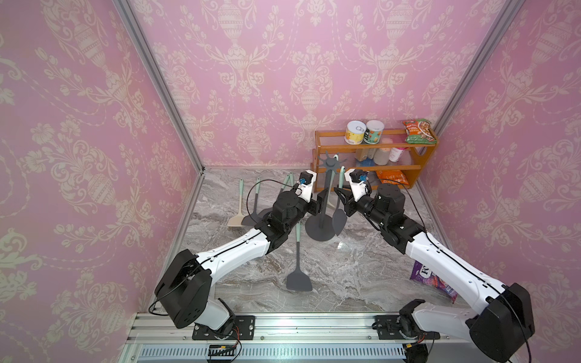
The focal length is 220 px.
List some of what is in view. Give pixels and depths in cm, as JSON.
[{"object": "mint beige scraper spatula", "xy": [239, 219], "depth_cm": 99.7}, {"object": "mint grey ladle", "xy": [339, 219], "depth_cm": 82.5}, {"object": "mint grey solid spatula", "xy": [299, 280], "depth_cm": 84.7}, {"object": "purple Foxs candy bag", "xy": [418, 274], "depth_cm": 84.3}, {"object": "pink lid white jar", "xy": [382, 155], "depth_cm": 101.0}, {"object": "red green snack bag", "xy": [418, 132], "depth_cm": 90.2}]
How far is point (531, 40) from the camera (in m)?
0.655
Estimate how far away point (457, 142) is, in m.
0.957
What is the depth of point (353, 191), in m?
0.653
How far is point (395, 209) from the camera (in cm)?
56.5
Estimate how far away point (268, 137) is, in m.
1.106
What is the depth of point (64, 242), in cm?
54.4
